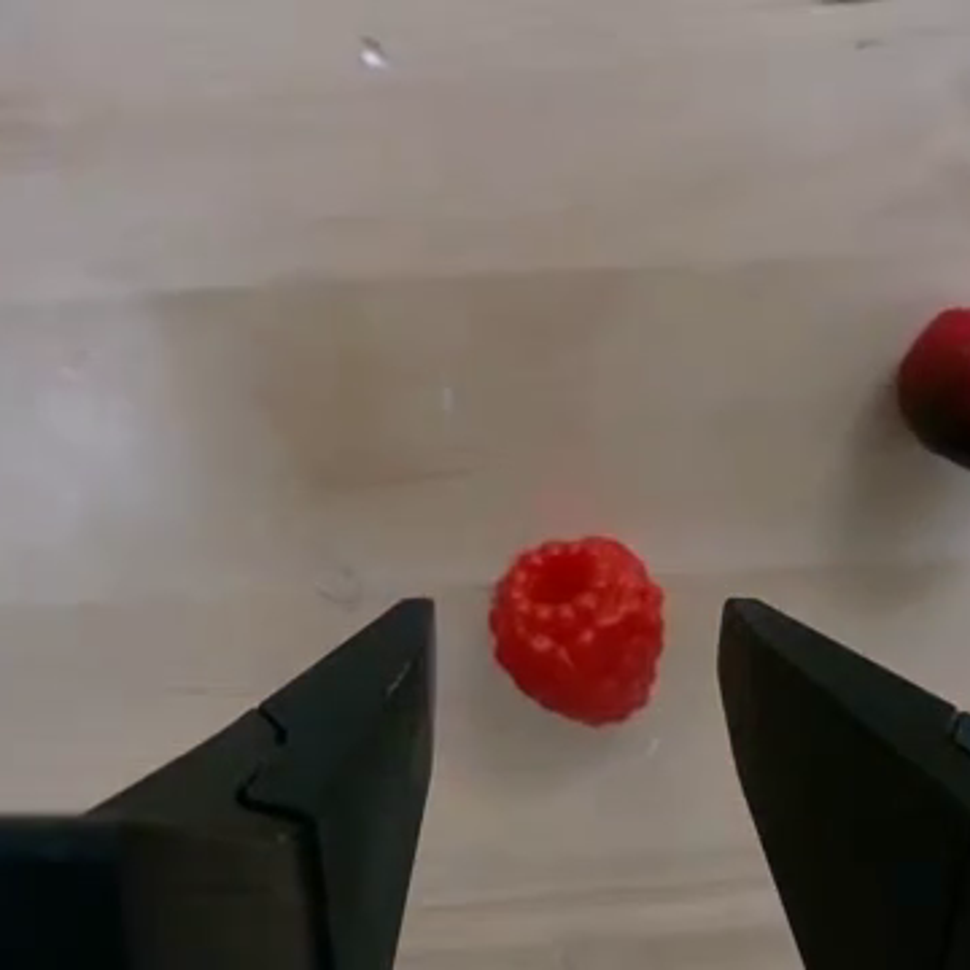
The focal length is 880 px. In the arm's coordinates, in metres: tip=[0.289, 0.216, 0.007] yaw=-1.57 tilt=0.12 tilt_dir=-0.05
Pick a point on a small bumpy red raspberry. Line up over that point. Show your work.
Small bumpy red raspberry: at (575, 626)
Spot straight below the gripper: (595, 645)
Error right in the picture: about -0.003 m
Error up in the picture: about 0.003 m
Picture right, in the arm's axes = (cos(yaw), sin(yaw)) = (cos(-1.57), sin(-1.57)) = (0.001, -1.000)
Picture up, in the arm's axes = (-sin(yaw), cos(yaw)) = (1.000, 0.001)
Move = error right * picture right + error up * picture up = -0.003 * (0.001, -1.000) + 0.003 * (1.000, 0.001) = (0.003, 0.003) m
New position = tip + move = (0.289, 0.216) + (0.003, 0.003) = (0.292, 0.219) m
Length of the move = sqrt(0.003^2 + 0.003^2) = 0.004 m
Lined up before moving (within 0.02 m)? 0.004 < 0.02, so yes
